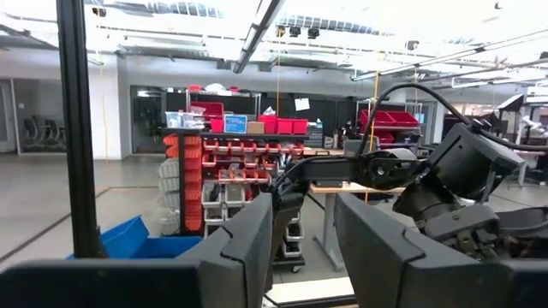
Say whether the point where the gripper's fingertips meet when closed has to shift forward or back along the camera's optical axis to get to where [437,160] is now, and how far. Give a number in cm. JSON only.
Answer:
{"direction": "forward", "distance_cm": 23.7}

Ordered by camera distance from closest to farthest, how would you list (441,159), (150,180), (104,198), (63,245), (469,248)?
(469,248) < (441,159) < (63,245) < (104,198) < (150,180)

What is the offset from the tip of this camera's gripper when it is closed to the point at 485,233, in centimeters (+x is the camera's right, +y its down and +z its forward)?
(17.8, 5.0, 13.6)

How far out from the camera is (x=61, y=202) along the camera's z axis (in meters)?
3.976

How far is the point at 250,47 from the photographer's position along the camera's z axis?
399.4 centimetres

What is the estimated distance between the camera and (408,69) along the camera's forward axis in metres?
5.646

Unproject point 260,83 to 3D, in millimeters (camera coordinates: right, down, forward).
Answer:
(-271, -1490, 5613)

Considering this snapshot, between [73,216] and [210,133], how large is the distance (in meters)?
1.768

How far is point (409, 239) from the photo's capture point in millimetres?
67

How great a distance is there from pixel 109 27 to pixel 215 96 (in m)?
2.064

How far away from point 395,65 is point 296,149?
4.241 meters

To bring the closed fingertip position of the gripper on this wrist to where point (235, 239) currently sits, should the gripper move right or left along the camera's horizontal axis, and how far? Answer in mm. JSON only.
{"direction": "left", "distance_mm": 20}

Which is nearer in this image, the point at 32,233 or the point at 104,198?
the point at 32,233

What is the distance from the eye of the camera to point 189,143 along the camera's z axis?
105.46 inches

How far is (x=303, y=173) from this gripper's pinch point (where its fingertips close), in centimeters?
38.2

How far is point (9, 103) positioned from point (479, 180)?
7272mm

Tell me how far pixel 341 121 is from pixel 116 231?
425.2cm

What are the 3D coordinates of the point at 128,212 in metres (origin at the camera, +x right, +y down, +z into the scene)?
(-1.914, 0.734, 3.630)

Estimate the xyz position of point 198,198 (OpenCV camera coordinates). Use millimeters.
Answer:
(-750, 415, 2735)

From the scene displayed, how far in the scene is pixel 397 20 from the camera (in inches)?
165.90

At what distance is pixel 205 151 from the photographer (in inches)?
92.46

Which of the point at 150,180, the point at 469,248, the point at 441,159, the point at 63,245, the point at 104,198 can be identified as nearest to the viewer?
the point at 469,248

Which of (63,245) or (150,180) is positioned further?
(150,180)

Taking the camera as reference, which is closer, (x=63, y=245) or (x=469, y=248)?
(x=469, y=248)

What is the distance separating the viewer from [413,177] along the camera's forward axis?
0.362 metres

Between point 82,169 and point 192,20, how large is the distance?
13.976 ft

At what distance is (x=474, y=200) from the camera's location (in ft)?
1.070
